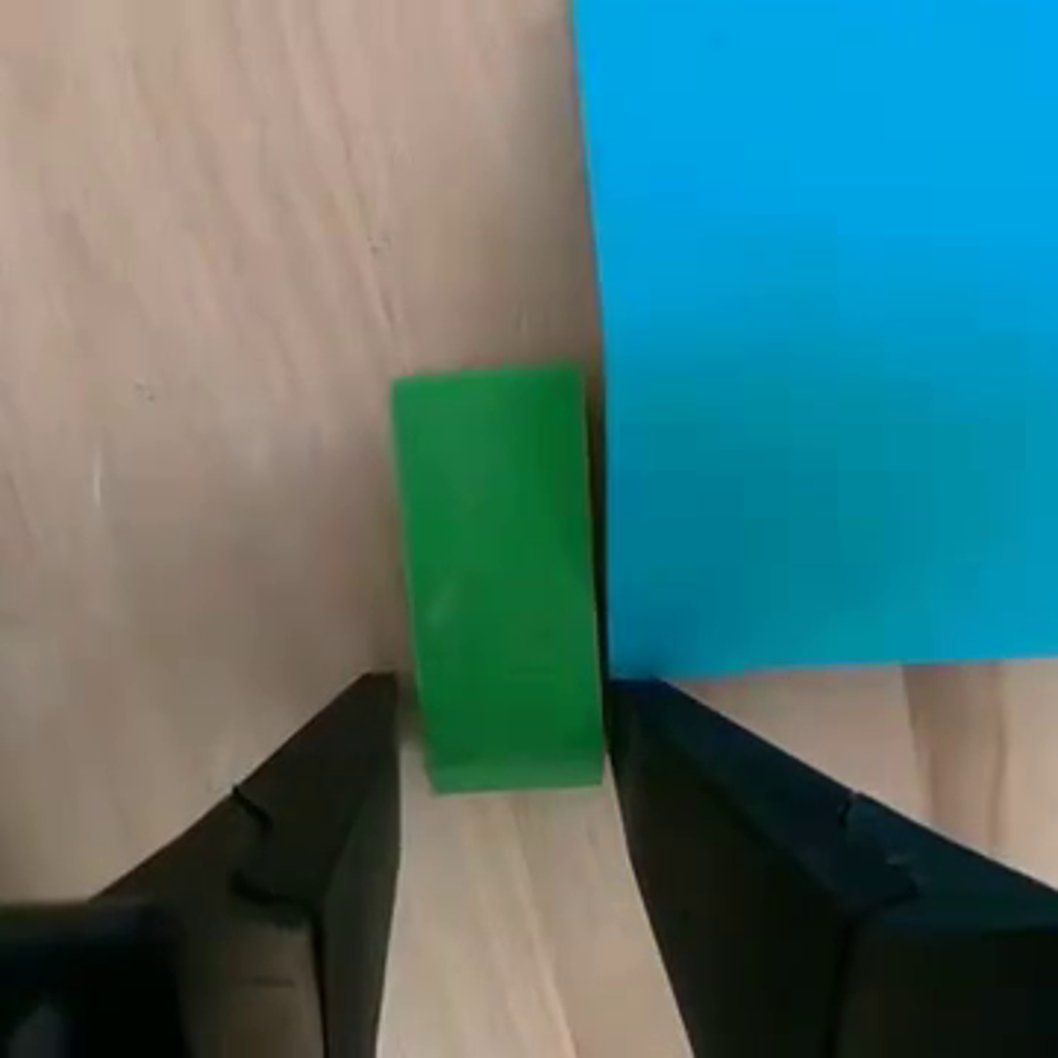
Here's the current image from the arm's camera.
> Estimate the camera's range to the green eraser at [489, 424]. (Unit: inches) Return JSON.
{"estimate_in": 3.7}
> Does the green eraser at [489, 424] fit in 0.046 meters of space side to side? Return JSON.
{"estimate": true}
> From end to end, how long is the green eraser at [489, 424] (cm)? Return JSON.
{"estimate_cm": 4.4}
